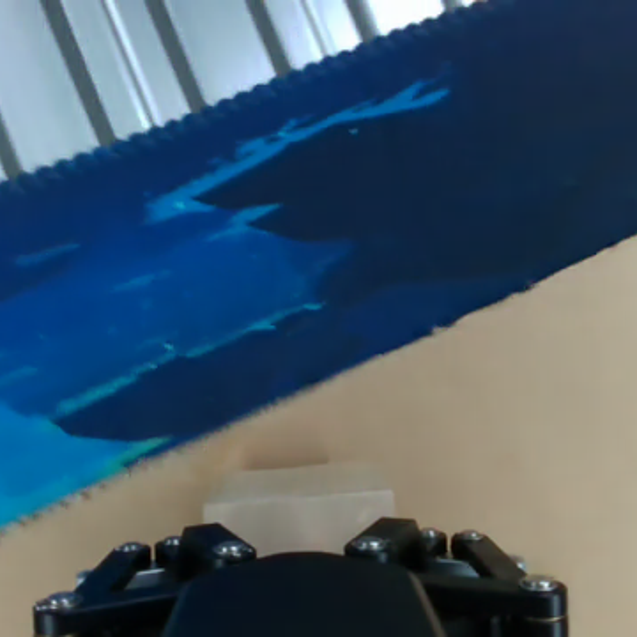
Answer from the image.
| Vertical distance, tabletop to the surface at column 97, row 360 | 0 millimetres |
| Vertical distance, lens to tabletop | 326 millimetres |
